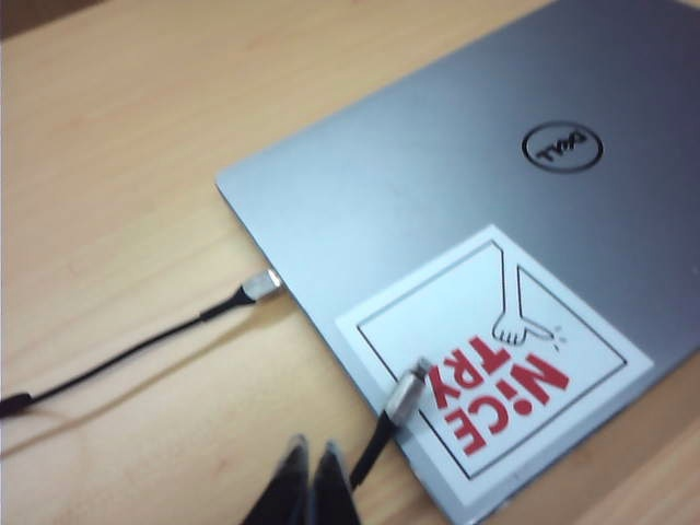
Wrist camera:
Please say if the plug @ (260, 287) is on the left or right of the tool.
left
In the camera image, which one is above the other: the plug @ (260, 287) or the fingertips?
the plug @ (260, 287)
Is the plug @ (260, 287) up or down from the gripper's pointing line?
down
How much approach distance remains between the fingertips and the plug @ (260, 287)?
146 millimetres
